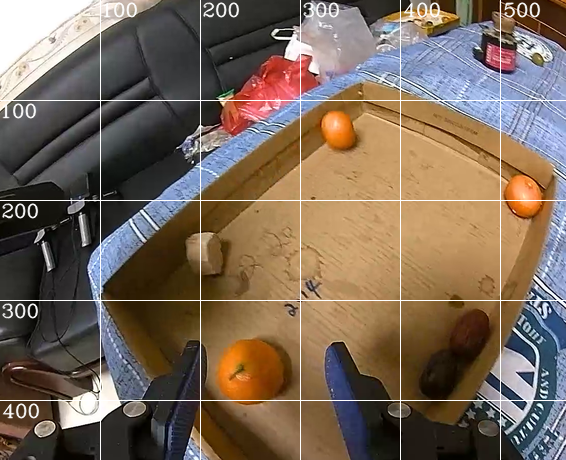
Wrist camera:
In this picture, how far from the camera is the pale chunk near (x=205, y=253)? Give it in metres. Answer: 0.198
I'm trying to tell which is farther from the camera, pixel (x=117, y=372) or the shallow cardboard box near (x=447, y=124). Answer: shallow cardboard box near (x=447, y=124)
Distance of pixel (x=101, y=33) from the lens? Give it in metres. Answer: 0.812
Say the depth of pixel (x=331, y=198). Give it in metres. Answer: 0.240
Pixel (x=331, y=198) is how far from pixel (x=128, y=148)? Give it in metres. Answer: 0.896
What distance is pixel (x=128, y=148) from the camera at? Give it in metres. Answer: 0.913
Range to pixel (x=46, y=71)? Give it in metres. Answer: 0.824
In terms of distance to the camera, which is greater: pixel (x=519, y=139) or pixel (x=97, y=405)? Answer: pixel (x=97, y=405)
